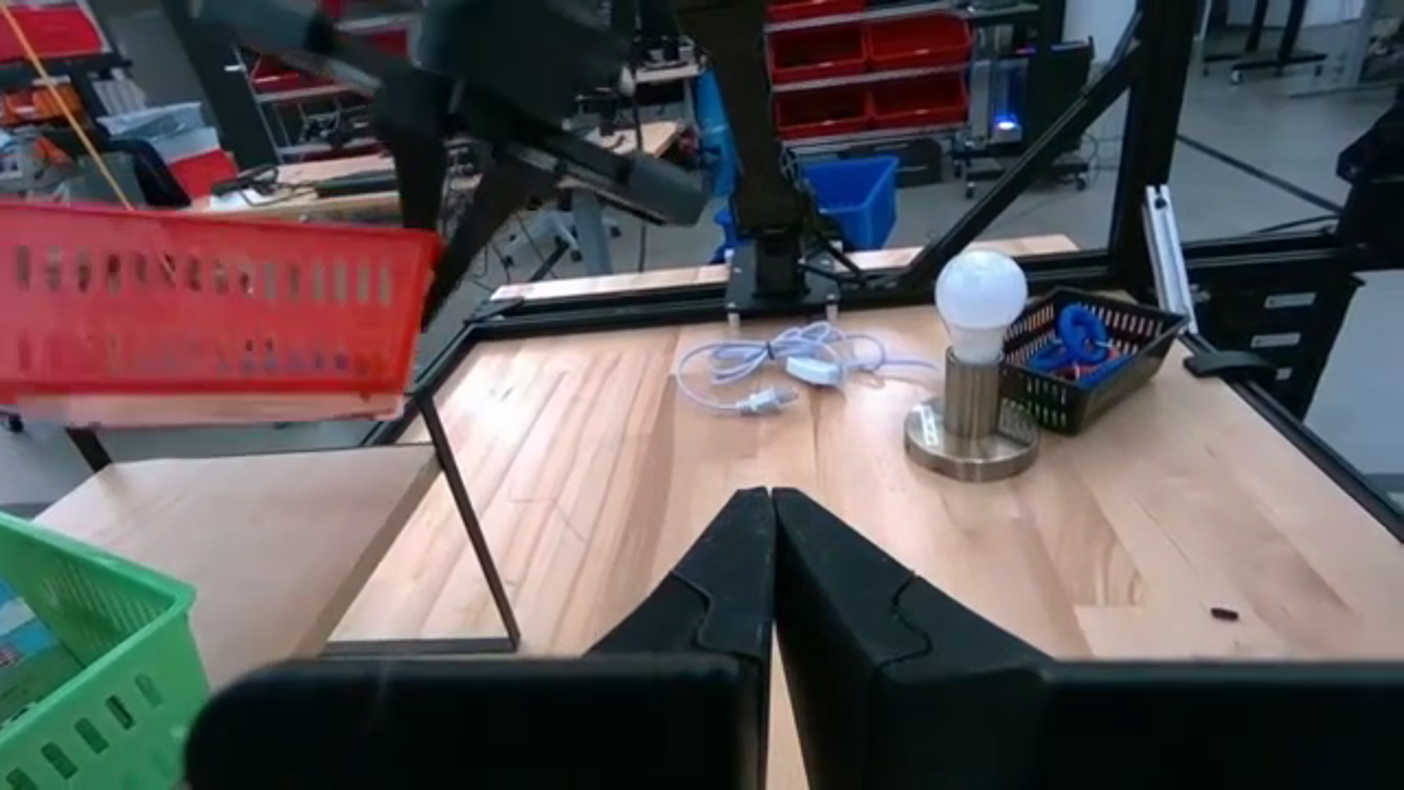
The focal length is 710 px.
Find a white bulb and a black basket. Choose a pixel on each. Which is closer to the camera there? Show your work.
White bulb: at (981, 284), depth ≈ 47.1 cm
Black basket: at (1065, 404), depth ≈ 52.8 cm
Depths: 47.1 < 52.8
Closer: white bulb
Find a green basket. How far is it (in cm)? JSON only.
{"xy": [95, 738], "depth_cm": 19.1}
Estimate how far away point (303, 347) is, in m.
0.244
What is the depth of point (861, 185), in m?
2.149
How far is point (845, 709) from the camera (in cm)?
6.8
